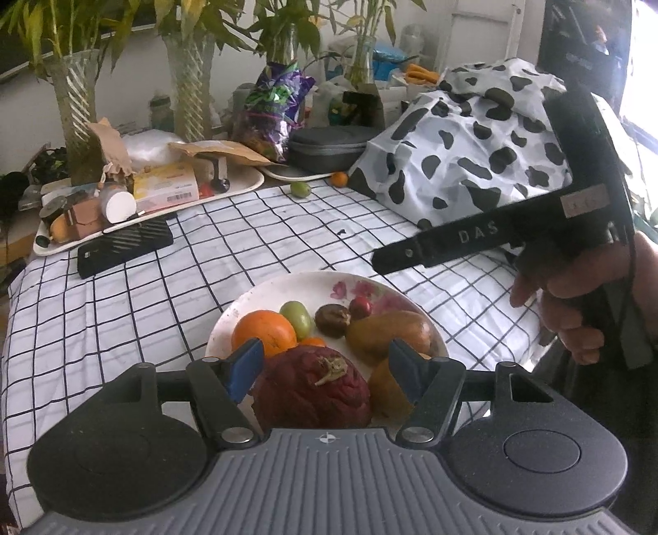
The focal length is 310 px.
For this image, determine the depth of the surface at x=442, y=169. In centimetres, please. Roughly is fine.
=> Its depth is about 50 cm.
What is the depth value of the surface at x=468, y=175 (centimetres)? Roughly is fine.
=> The surface at x=468, y=175 sits about 46 cm away.
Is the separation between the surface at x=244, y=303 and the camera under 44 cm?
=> yes
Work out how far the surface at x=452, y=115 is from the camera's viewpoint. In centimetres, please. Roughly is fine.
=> It's roughly 53 cm from the lens.
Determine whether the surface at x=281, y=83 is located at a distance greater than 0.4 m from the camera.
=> yes
